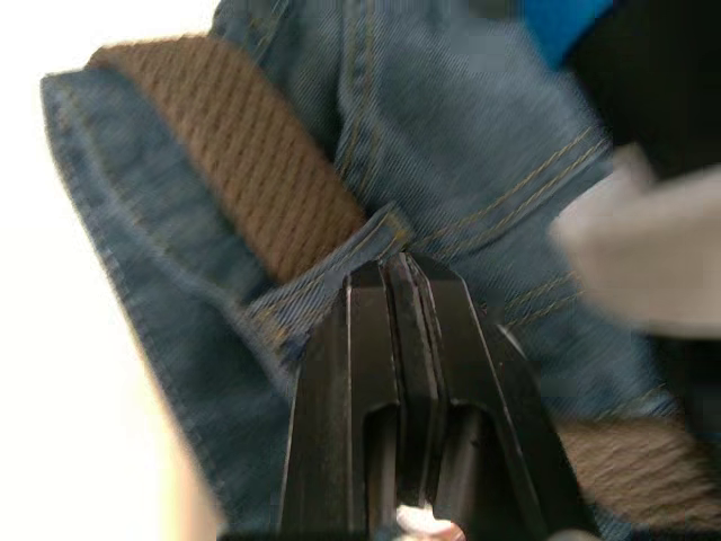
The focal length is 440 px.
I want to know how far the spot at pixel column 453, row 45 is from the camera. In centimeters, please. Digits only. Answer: 12.8
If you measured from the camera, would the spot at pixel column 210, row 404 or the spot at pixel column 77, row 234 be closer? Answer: spot at pixel column 210, row 404
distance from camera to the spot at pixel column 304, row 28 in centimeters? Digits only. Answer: 12.9
